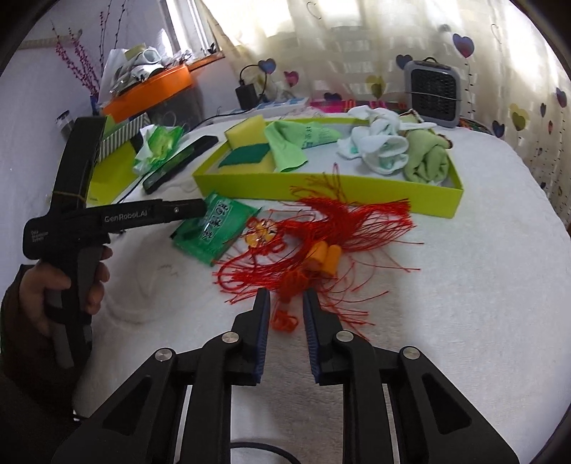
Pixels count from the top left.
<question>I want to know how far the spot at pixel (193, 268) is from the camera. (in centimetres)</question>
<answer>18.6cm</answer>
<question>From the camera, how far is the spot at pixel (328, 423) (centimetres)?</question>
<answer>8.8cm</answer>
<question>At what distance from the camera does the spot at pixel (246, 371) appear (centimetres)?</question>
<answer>6.4cm</answer>
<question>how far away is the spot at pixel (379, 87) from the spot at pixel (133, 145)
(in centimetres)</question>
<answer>61.7cm</answer>
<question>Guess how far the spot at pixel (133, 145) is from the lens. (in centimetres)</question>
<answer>39.5cm</answer>
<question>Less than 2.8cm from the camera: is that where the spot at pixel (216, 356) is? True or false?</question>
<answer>False</answer>
